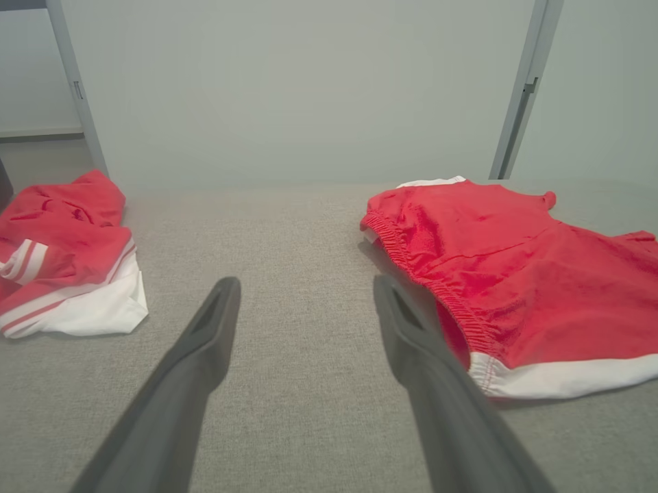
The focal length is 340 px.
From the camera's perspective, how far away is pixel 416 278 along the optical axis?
264 mm

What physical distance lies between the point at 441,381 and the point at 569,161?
1.10 meters

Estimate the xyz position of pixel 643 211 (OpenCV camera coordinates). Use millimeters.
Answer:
(430, -48, 466)

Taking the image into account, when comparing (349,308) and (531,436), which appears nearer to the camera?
(531,436)

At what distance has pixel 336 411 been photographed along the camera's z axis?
8.03 inches

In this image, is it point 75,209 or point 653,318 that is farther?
point 75,209

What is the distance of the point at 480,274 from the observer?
267 millimetres

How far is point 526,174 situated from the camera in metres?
0.93

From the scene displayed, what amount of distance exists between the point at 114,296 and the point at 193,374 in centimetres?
23.2

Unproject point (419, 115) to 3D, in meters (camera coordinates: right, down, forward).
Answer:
(0.209, -0.306, 0.808)

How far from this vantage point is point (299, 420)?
198mm

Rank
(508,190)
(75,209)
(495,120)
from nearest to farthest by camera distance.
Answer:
(75,209) < (508,190) < (495,120)

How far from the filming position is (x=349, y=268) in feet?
1.03

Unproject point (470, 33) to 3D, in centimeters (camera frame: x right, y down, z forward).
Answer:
(30.1, -45.5, 73.9)

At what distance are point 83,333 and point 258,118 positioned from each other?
0.63m

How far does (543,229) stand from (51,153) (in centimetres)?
274.9

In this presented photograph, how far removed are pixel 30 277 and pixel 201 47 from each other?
0.61 meters

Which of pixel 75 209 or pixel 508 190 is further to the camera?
pixel 508 190

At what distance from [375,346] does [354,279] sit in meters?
0.07

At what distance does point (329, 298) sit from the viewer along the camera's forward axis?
0.28m

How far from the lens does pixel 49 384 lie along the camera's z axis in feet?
0.67

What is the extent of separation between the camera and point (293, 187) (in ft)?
1.70

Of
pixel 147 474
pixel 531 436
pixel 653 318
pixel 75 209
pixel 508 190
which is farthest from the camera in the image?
pixel 508 190
